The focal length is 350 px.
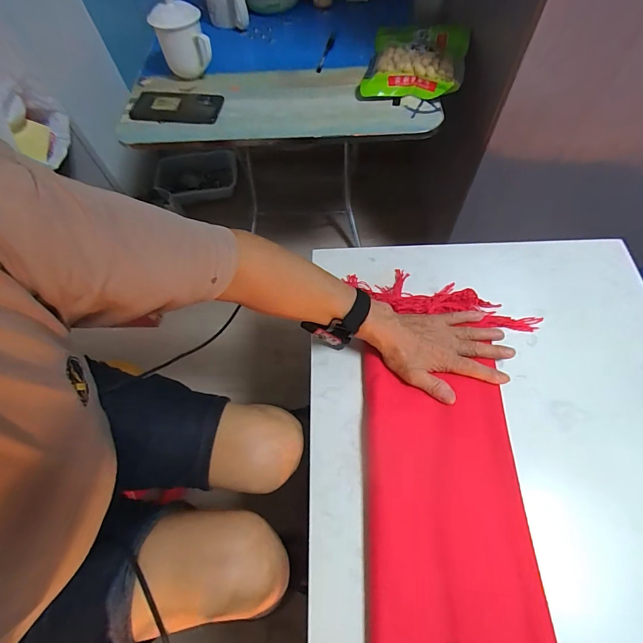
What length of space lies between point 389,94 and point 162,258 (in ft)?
1.833

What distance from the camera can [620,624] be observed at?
360 millimetres

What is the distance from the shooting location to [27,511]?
243 mm

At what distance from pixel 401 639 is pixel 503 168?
0.764m

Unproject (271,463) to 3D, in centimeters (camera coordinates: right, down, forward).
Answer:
(-6.0, 17.0, 42.4)

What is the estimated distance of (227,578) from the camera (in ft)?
1.197

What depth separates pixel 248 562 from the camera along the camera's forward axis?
1.227ft

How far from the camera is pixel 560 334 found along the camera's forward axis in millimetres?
498

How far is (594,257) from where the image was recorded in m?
0.546

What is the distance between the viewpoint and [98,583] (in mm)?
365

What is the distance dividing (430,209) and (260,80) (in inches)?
25.14

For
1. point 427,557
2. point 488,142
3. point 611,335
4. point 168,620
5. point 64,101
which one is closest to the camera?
point 168,620

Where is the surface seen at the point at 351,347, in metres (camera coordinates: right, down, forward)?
(0.042, 0.037, 0.501)

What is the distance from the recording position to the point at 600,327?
49.8 centimetres

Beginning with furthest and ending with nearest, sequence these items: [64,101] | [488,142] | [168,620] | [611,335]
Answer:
[64,101], [488,142], [611,335], [168,620]

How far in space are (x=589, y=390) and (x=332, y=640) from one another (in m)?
0.419

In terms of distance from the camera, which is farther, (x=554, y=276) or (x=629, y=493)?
(x=554, y=276)

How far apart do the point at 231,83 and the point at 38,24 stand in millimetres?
436

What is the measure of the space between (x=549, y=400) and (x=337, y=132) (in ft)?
1.716

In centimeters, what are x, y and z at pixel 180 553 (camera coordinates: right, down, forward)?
(-15.1, 24.7, 37.8)

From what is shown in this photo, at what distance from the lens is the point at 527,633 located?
34.7 centimetres

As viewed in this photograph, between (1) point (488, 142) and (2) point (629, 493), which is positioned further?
(1) point (488, 142)

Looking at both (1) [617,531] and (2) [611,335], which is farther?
(2) [611,335]
